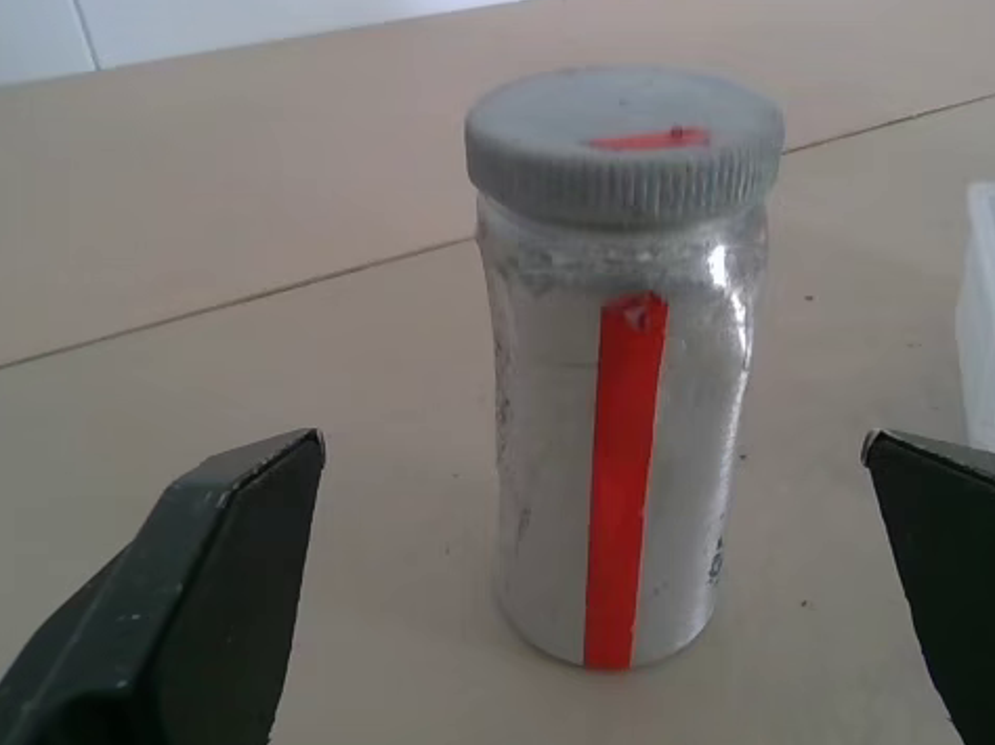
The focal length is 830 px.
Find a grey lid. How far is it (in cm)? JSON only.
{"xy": [582, 145], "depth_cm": 11.8}
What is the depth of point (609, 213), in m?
0.119
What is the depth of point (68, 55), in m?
0.583
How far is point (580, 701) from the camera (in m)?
0.168
